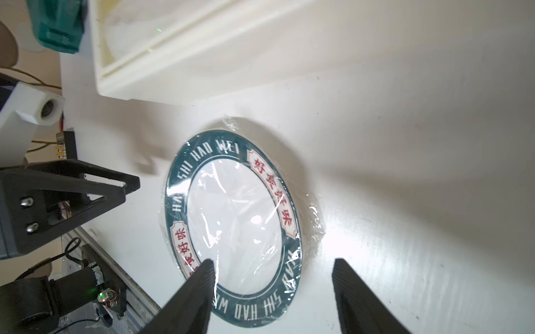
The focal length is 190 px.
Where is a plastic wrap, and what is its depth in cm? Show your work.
Location: (231, 220)
Endpoints: (171, 166), (297, 288)
Apparent span = √((297 - 171)² + (288 - 166)²) = 175 px
Physical span ≈ 17.5 cm
Distance = focal length × physical span / apparent span = 190 × 17.5 / 175 = 19.0 cm
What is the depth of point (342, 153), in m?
0.129
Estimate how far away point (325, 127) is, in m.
0.132
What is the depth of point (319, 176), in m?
0.138
